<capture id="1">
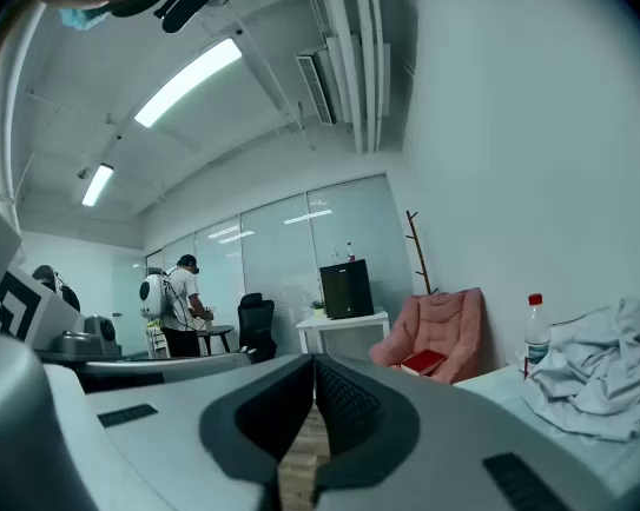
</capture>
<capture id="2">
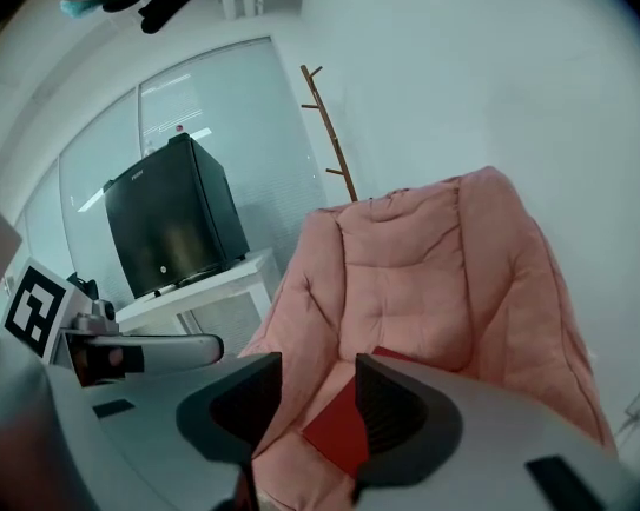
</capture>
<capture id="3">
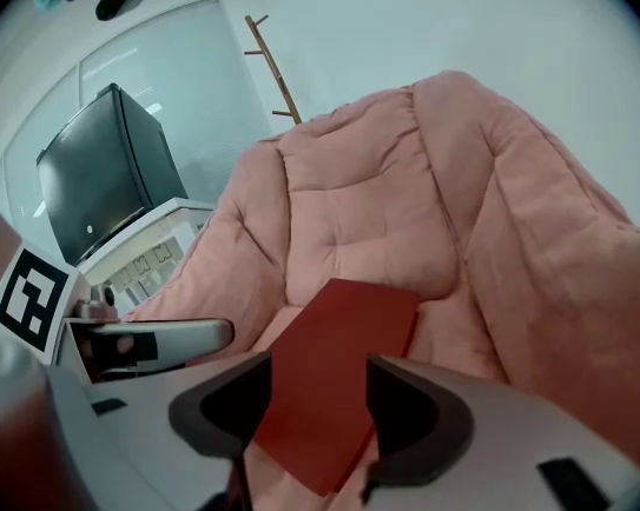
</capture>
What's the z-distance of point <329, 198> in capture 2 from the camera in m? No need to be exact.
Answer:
1.1
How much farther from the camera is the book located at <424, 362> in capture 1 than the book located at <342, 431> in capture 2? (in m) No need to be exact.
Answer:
0.7
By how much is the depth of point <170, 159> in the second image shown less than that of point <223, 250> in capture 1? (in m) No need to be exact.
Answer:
2.2
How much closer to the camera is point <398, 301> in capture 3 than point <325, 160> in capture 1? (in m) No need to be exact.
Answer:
2.1
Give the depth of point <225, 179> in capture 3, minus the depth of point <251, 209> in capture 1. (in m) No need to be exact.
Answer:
-1.7
